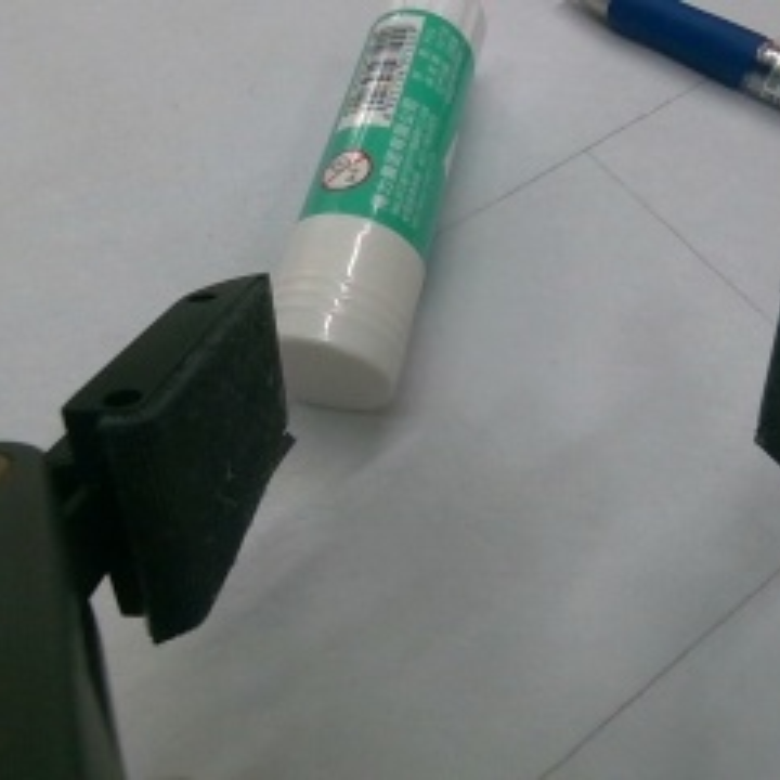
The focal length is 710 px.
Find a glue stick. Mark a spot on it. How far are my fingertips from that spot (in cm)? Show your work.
Where the fingertips would meet: pixel (509, 359), depth ≈ 10.8 cm
Glue stick: pixel (349, 274), depth ≈ 11.8 cm
Ahead = object depth - fingertip depth = 11.8 - 10.8 = 1.0 cm
Right of the fingertips ≈ -2.6 cm
Down from the fingertips ≈ -1.5 cm
Straight-line distance = sqrt(ahead^2 + right^2 + down^2) = sqrt(1.0^2 + (-2.6)^2 + (-1.5)^2) = 3.2 cm
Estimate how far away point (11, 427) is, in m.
0.132
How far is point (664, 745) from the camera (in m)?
0.107
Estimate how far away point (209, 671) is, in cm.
11.2
